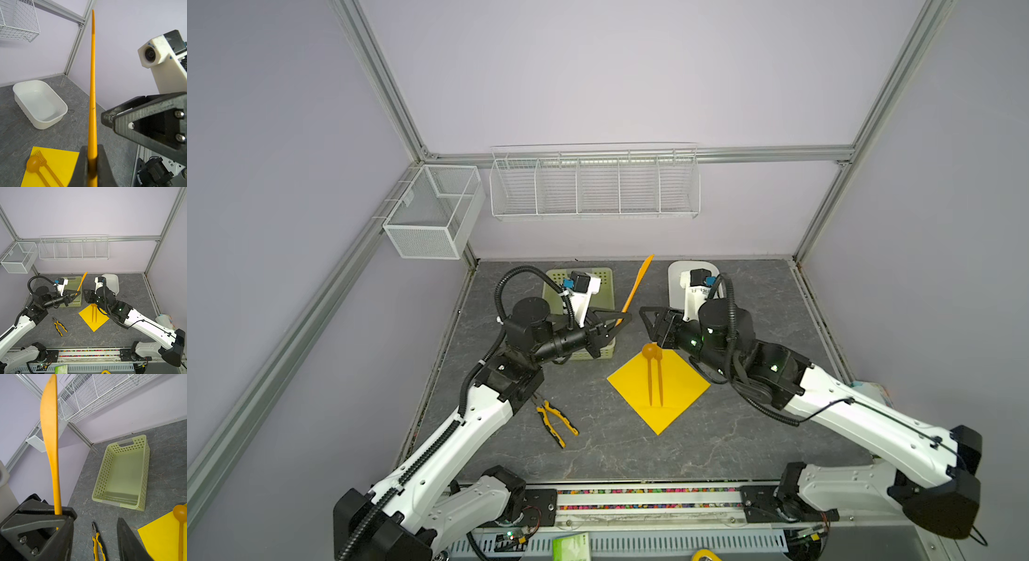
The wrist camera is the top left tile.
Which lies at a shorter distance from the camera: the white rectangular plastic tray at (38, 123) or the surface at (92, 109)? the surface at (92, 109)
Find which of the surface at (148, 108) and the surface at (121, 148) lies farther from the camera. the surface at (121, 148)
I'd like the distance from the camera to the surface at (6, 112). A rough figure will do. 417 millimetres
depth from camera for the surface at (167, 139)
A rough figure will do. 113 millimetres
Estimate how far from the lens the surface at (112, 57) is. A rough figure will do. 717 millimetres
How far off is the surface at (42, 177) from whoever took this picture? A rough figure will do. 325 millimetres
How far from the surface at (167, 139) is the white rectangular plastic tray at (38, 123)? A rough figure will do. 410 millimetres
